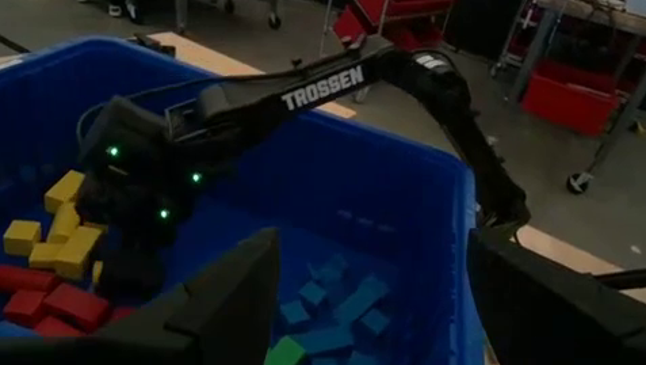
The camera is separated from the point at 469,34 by 400.5 cm.
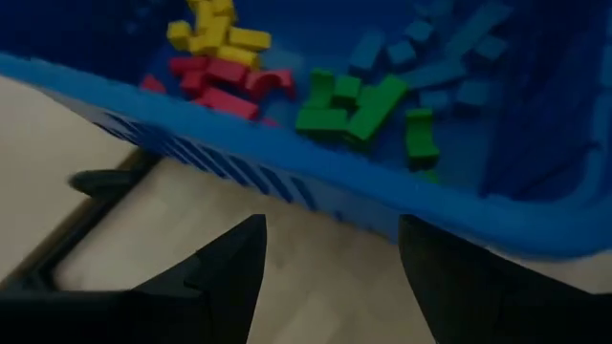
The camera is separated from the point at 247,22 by 50.4 cm.
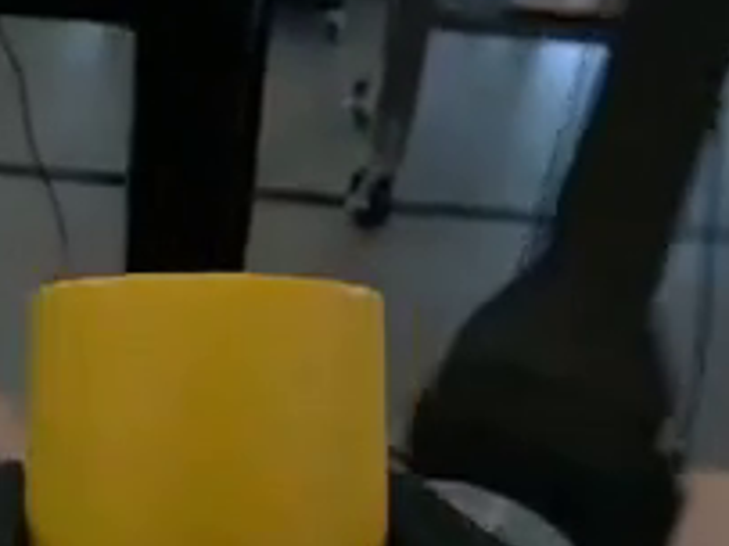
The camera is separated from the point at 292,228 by 235.9 cm.
